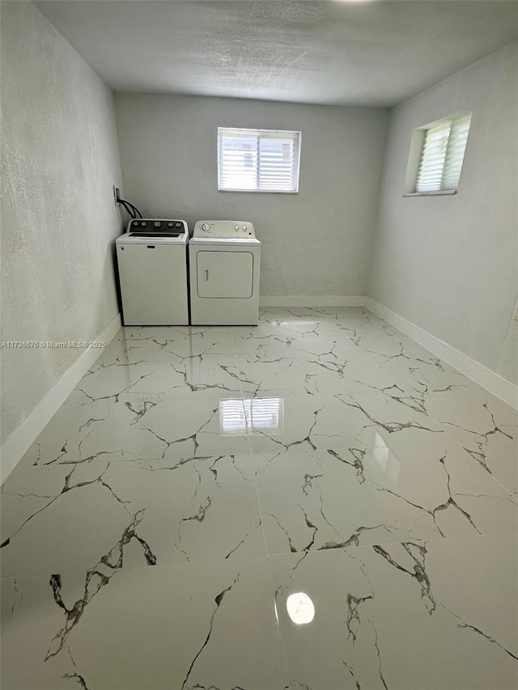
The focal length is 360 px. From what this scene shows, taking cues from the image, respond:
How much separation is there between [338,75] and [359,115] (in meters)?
1.09

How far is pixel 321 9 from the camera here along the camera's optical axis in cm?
179

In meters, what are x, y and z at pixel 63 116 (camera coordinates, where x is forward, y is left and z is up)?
(2.22, 1.22, 1.43)

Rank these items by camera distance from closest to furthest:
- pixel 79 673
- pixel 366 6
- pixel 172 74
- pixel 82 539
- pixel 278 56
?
pixel 79 673, pixel 82 539, pixel 366 6, pixel 278 56, pixel 172 74

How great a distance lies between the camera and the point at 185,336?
329 centimetres

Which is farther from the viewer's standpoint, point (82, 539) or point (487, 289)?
point (487, 289)

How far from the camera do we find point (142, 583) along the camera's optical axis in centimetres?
118

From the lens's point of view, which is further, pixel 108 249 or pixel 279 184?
pixel 279 184

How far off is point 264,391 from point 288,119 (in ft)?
9.40

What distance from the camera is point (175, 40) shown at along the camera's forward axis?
7.11 ft

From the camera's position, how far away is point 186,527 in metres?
1.37

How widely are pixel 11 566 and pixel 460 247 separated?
10.4ft

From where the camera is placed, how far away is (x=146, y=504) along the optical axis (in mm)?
1474

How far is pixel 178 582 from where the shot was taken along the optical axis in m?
1.18

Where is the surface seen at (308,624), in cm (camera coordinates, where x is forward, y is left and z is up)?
(108, -15, -85)

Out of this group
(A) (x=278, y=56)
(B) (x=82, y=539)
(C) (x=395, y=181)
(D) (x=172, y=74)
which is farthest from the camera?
(C) (x=395, y=181)

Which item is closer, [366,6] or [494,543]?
[494,543]

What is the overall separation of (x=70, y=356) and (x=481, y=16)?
2.99 meters

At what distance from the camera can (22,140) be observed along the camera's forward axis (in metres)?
1.74

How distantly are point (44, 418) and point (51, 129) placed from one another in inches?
64.6

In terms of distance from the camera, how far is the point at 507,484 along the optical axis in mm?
1636

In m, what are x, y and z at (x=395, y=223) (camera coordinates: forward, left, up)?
(3.67, -1.40, 1.25)

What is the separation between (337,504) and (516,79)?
2701 mm
